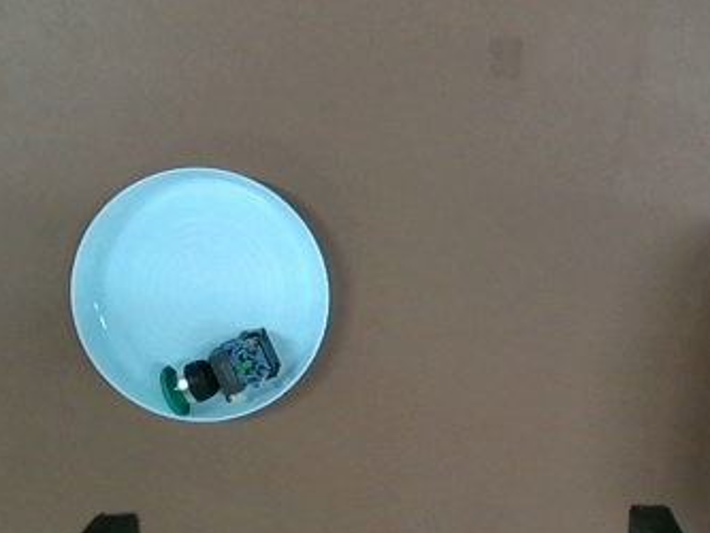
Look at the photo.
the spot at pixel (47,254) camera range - 64 cm
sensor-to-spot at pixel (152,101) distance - 61 cm
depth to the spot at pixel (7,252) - 64 cm
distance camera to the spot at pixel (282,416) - 64 cm
